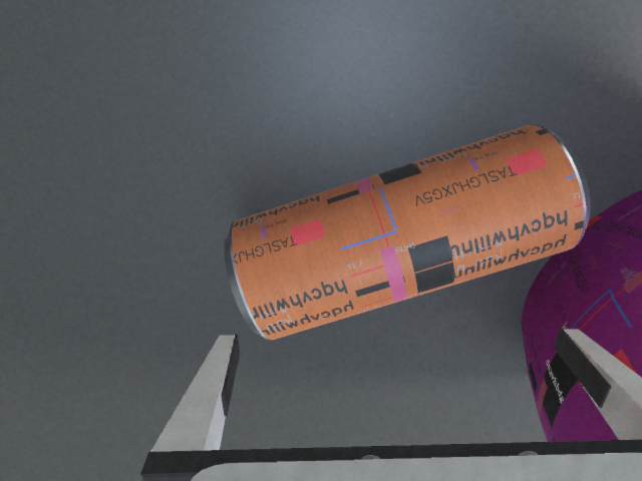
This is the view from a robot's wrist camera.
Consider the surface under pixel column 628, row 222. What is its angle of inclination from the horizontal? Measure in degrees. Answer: 68
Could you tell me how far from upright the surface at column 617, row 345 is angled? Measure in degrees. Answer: 11
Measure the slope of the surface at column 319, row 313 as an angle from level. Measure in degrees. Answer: 12
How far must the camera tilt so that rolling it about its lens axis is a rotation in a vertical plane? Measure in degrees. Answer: 55
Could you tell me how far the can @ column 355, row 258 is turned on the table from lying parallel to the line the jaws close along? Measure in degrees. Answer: 17
